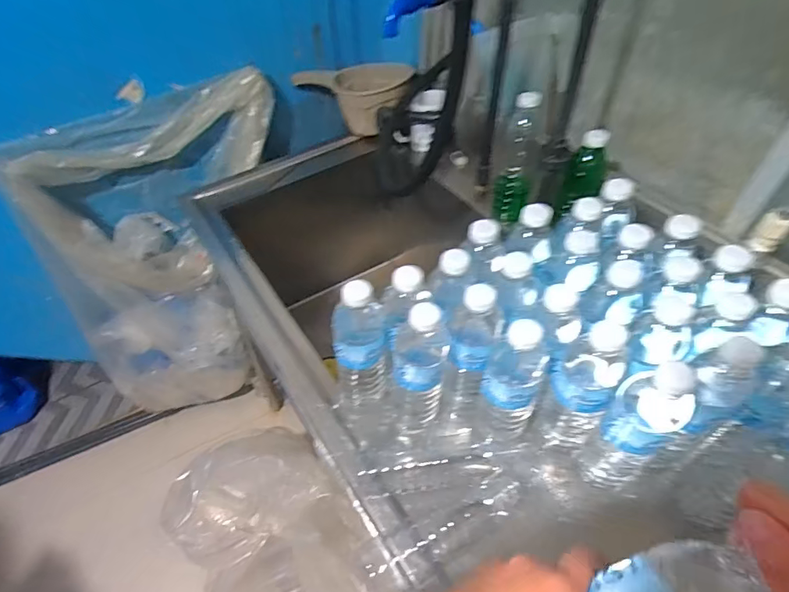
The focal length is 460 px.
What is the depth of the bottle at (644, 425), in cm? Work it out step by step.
Edge pixels: (687, 363), (592, 485)
Actual size ≈ 16.7 cm
Size in pixels = sqrt((687 - 592)^2 + (485 - 363)^2) = 155 px
Depth = focal length * actual size / size in pixels = 460 * 16.7 / 155 = 49.6 cm
